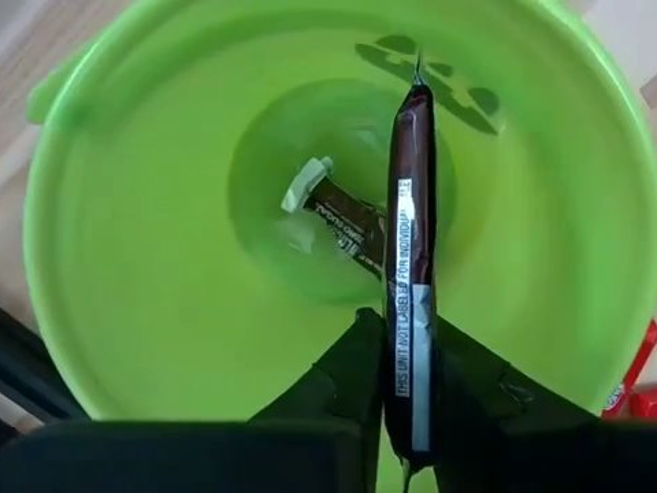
Which side edge of the frame is the lime green bucket at (219, 91) farthest from: right or left?
=> Right
If you pull the lime green bucket at (219, 91) toward the centre of the photo, on which side of it are you, left or right?
=> Right
